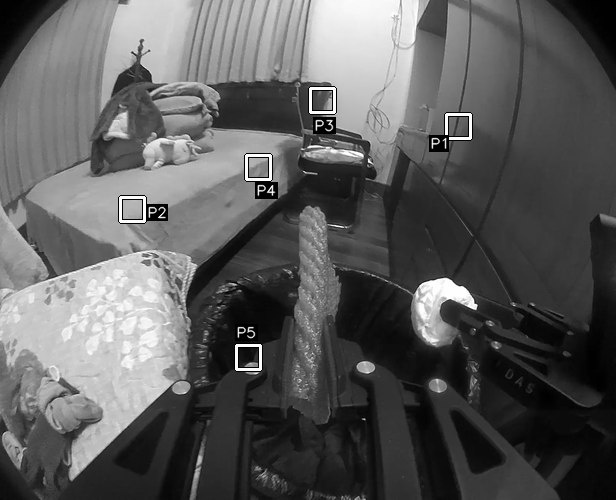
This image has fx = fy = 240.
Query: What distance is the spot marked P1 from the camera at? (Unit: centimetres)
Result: 56.0 centimetres
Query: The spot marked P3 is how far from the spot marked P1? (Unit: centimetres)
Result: 166.8 centimetres
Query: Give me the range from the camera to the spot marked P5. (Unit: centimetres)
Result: 29.4 centimetres
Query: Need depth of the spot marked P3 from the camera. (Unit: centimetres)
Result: 180.3 centimetres
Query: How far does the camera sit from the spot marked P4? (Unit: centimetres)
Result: 116.5 centimetres
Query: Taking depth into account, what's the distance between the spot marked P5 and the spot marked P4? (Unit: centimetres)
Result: 109.3 centimetres
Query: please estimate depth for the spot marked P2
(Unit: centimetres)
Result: 54.2 centimetres
